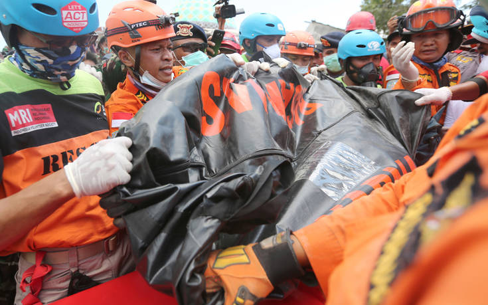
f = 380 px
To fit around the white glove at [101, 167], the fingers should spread 8.6 centimetres.
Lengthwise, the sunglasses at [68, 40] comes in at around 15.6 centimetres.
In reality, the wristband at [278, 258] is 7.8 centimetres wide.
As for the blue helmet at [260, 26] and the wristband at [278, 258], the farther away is the blue helmet.
